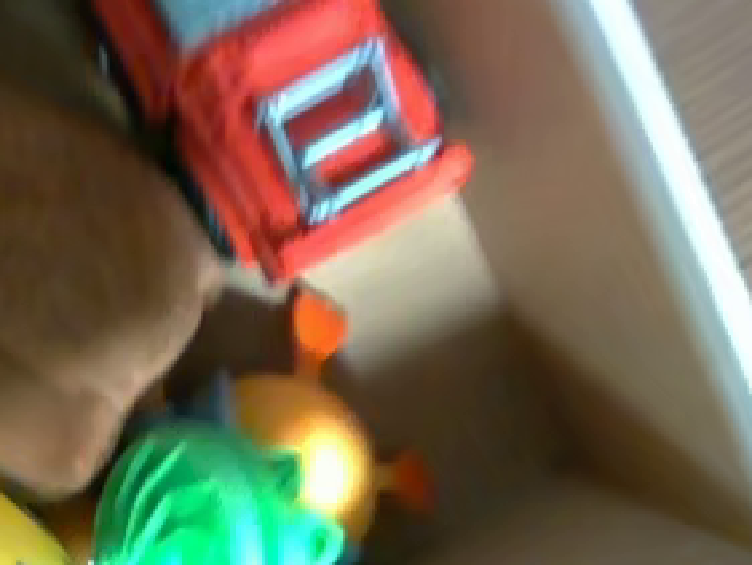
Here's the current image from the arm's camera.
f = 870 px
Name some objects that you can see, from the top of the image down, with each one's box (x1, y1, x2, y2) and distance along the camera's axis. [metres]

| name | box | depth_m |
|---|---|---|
| orange toy | [233, 289, 434, 546] | 0.192 |
| yellow ball | [233, 375, 377, 544] | 0.192 |

